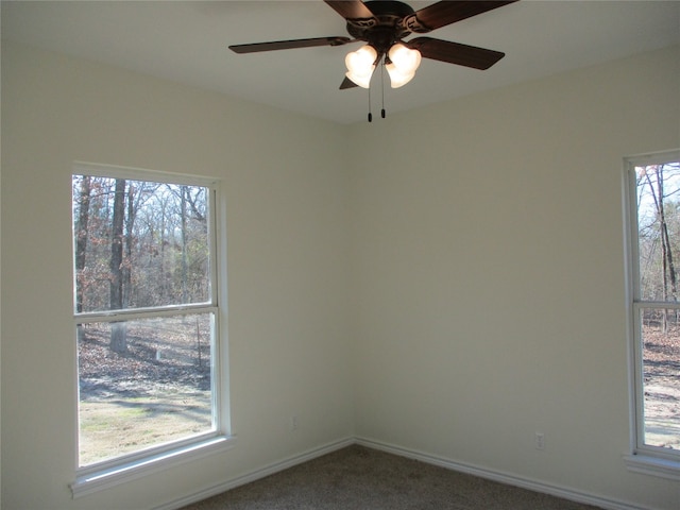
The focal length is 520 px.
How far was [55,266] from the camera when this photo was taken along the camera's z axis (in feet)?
9.26

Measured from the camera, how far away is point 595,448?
320 cm

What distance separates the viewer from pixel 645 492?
9.88ft

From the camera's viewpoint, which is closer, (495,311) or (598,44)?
(598,44)

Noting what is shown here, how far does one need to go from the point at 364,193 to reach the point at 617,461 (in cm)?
263

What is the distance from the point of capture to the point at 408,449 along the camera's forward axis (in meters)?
4.09

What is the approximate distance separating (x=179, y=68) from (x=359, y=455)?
10.2ft

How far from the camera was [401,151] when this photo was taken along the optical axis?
4.17 m

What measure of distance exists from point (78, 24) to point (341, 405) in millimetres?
3304

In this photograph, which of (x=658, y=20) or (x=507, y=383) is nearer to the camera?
(x=658, y=20)

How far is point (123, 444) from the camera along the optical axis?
10.2 ft

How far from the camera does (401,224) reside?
417 cm

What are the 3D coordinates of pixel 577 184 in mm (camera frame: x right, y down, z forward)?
(1501, -446, 3283)

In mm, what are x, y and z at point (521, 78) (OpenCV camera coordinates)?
(1193, -1165, 3422)

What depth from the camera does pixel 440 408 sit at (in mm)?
3912

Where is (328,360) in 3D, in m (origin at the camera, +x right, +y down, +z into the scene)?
(-0.09, 0.88, 4.32)

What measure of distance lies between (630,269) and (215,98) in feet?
9.55

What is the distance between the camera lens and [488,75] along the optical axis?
336 centimetres

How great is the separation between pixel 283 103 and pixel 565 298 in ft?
7.87

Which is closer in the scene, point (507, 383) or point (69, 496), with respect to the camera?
point (69, 496)

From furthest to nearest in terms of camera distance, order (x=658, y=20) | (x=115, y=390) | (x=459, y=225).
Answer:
(x=459, y=225) → (x=115, y=390) → (x=658, y=20)

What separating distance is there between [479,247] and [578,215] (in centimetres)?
70

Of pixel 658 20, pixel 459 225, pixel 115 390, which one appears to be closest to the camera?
pixel 658 20
